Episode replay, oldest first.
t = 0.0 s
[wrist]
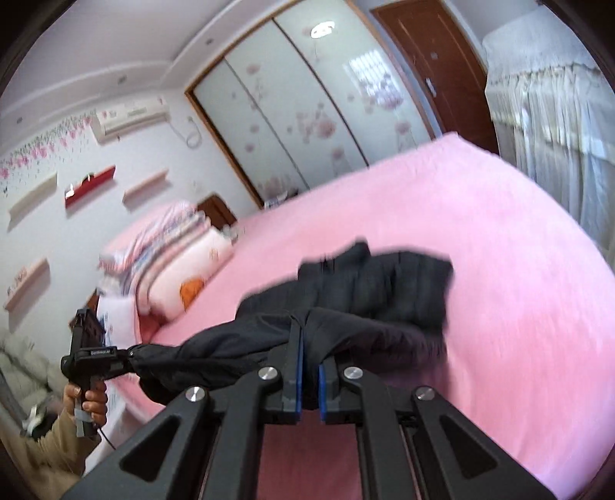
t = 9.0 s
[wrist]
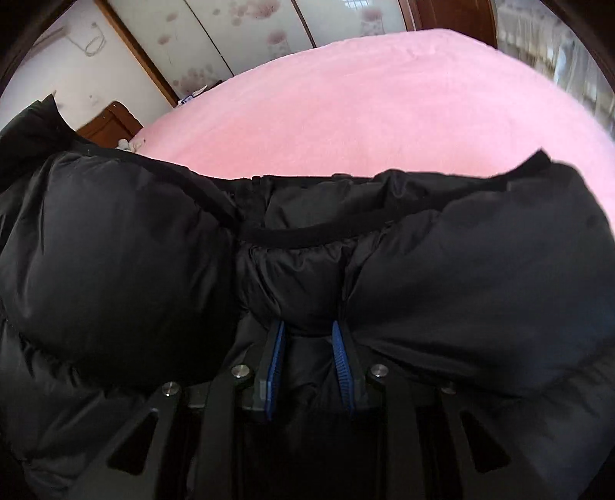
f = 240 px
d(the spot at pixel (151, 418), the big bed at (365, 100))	0.4 metres
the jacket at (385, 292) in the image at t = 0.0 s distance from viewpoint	0.4 metres
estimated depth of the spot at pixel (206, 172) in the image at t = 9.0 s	0.4 metres
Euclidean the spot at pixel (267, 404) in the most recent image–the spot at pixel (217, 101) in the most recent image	1.0 metres
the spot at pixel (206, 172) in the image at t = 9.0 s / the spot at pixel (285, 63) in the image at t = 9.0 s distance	0.8 metres
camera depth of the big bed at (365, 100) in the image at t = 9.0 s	0.3 metres
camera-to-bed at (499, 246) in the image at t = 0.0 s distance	0.4 metres
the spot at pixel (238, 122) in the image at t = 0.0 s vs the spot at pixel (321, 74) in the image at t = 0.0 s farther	the spot at pixel (238, 122) in the image at t = 0.0 s
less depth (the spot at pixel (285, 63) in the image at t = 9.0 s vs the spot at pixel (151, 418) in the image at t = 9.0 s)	the spot at pixel (151, 418) in the image at t = 9.0 s
